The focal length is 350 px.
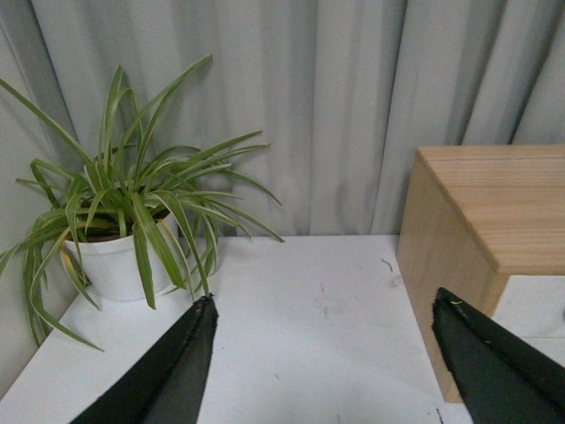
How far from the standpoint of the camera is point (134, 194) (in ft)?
1.540

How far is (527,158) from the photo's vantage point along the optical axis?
450 millimetres

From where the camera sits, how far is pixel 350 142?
1.834 feet

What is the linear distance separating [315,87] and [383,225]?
0.939 feet

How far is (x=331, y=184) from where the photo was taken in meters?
0.604

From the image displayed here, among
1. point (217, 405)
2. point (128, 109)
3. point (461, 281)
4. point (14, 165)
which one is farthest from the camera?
point (128, 109)

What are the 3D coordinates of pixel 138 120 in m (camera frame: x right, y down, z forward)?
(-0.206, -0.137, 0.499)

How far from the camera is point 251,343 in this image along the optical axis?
477mm

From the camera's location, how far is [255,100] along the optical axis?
0.521 m

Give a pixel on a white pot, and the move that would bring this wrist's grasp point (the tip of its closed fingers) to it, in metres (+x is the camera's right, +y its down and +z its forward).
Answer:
(110, 265), offset (-0.247, 0.046, 0.383)

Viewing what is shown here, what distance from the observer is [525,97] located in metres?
0.523

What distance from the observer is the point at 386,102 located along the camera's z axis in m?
0.526

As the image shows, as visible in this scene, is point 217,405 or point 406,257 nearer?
point 217,405

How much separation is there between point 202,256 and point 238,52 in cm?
31.6

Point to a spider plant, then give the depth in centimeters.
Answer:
(133,202), 45.7 centimeters

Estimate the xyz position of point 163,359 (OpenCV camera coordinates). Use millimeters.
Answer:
(-25, 30, 73)

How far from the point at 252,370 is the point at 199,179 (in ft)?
1.047

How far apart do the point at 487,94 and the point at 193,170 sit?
44.6cm

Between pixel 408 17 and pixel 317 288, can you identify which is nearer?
pixel 408 17
